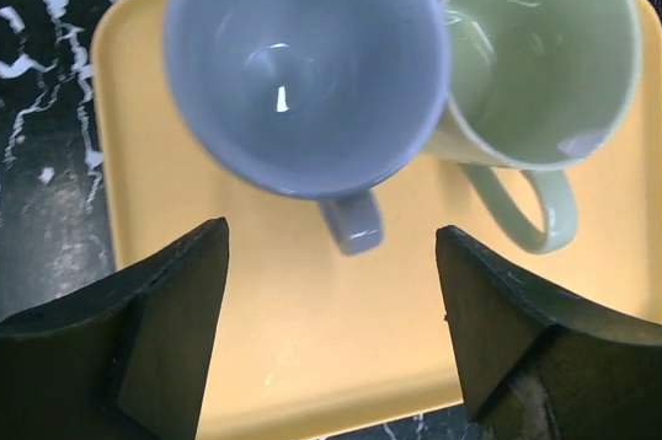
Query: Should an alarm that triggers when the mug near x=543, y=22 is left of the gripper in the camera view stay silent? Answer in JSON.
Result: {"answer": "yes"}
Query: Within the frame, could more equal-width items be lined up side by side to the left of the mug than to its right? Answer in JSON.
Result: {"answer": "yes"}
